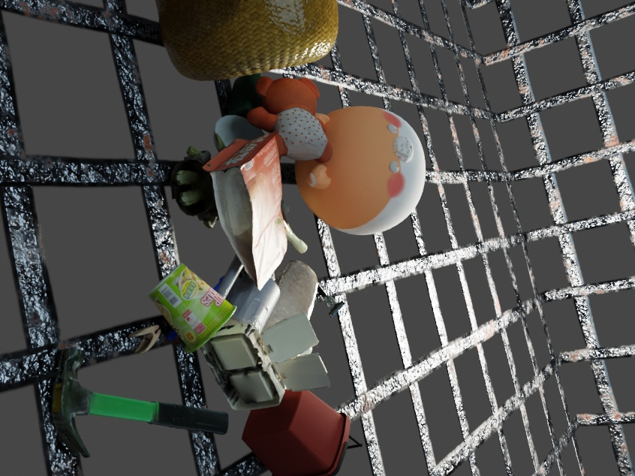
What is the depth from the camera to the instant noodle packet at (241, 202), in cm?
113.5
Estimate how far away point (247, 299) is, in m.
1.096
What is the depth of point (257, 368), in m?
1.054
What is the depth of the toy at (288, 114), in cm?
126.6
